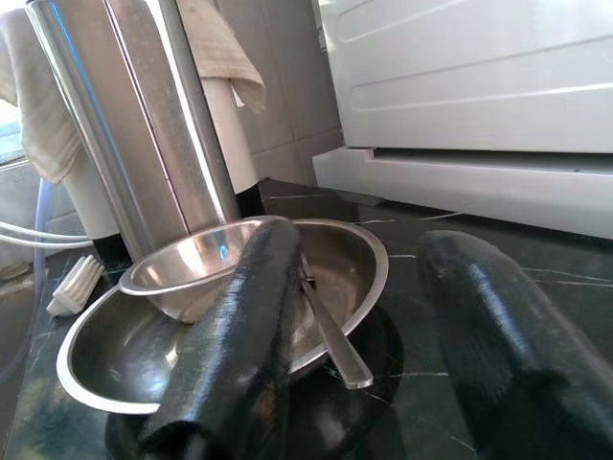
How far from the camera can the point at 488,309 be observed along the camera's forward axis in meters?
0.066

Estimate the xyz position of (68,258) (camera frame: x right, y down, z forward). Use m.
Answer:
(-0.285, 0.047, 0.465)

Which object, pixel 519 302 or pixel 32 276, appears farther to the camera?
pixel 32 276

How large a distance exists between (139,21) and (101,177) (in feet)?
0.421

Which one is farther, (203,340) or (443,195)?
(443,195)

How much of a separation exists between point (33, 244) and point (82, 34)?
0.270 metres

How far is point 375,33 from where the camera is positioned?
0.433 m

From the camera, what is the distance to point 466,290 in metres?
0.072

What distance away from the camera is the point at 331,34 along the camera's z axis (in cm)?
49.1

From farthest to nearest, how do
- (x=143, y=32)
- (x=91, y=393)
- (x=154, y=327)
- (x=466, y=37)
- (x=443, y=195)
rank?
(x=443, y=195)
(x=466, y=37)
(x=143, y=32)
(x=154, y=327)
(x=91, y=393)

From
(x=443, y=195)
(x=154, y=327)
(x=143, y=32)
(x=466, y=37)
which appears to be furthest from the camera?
(x=443, y=195)

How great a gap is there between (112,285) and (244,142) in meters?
0.233

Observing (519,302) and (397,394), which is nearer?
(519,302)

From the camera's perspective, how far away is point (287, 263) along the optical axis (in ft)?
0.259

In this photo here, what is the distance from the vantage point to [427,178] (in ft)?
1.416

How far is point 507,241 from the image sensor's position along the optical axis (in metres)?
0.287

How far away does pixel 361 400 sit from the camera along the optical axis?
0.178m

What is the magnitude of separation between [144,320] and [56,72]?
0.658 ft

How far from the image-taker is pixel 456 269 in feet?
0.257

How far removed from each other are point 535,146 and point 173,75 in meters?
0.309

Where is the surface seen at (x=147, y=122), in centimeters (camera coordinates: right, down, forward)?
(-12.7, -7.9, 31.1)

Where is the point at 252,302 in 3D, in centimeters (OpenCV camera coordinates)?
(-0.9, 1.4, 6.6)

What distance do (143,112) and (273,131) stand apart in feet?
1.233
